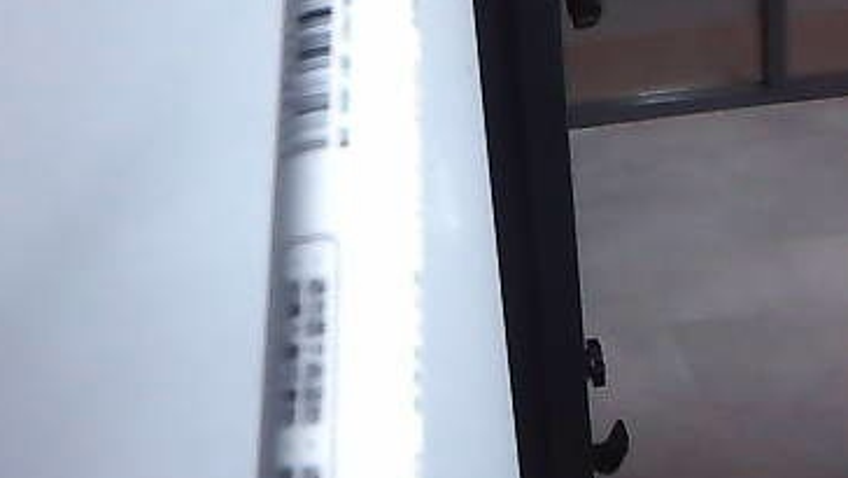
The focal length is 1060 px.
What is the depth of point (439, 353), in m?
0.527
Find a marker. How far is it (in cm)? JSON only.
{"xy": [343, 420], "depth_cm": 9.3}
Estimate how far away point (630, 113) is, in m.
3.310
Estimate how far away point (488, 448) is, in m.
0.551
